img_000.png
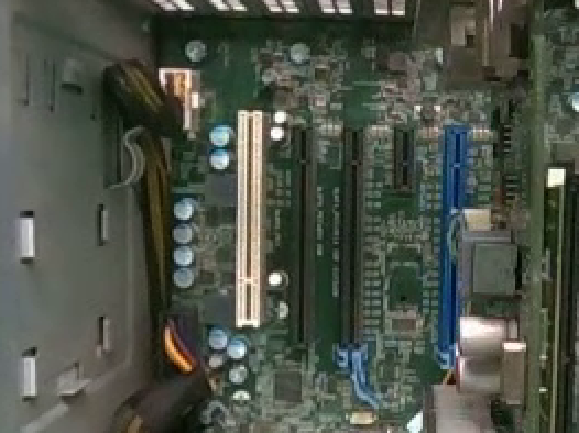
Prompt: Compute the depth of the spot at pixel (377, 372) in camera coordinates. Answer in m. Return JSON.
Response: {"value_m": 0.355}

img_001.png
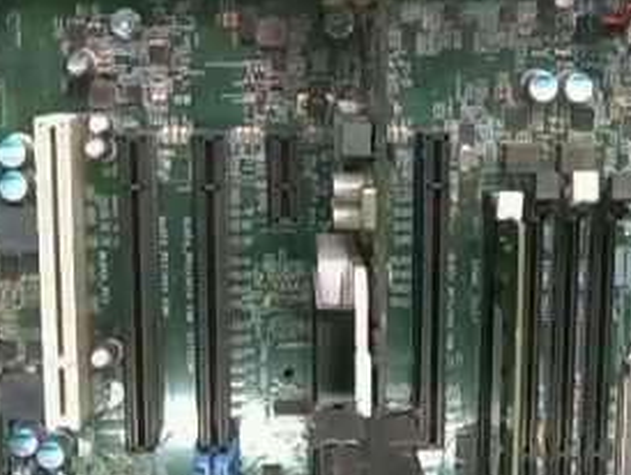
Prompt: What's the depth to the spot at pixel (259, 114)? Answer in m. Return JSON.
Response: {"value_m": 0.250}

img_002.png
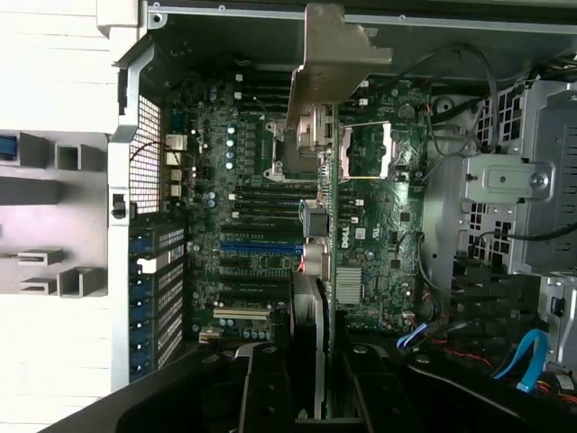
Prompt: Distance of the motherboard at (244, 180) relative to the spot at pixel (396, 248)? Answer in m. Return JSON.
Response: {"value_m": 0.201}

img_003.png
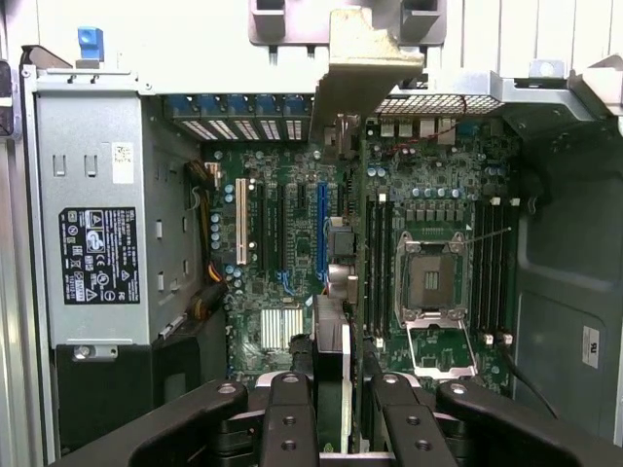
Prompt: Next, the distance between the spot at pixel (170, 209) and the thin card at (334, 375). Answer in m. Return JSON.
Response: {"value_m": 0.223}

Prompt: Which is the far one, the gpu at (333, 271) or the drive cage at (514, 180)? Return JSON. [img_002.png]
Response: {"value": "drive cage"}

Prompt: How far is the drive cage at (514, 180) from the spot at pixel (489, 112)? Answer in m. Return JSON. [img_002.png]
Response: {"value_m": 0.103}

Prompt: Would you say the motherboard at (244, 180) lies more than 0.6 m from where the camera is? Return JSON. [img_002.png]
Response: {"value": false}

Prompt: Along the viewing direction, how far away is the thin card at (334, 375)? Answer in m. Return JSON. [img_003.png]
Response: {"value_m": 0.121}

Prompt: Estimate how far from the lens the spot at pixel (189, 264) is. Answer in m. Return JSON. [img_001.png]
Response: {"value_m": 0.256}

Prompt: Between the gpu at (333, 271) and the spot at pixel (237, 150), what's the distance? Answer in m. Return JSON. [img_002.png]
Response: {"value_m": 0.319}

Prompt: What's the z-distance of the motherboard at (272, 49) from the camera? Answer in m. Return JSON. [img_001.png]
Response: {"value_m": 0.247}

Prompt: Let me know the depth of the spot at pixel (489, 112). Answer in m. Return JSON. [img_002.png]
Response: {"value_m": 0.406}

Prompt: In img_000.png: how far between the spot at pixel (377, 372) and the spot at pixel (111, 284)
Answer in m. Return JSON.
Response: {"value_m": 0.113}

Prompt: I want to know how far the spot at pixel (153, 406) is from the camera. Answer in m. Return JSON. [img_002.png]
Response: {"value_m": 0.082}

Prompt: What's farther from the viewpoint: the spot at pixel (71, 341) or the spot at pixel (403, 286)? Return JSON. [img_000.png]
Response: {"value": "spot at pixel (403, 286)"}

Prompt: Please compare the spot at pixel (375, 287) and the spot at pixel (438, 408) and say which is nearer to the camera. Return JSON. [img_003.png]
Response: {"value": "spot at pixel (438, 408)"}

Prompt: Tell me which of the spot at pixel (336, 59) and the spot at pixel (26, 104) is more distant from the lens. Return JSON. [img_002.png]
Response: {"value": "spot at pixel (26, 104)"}

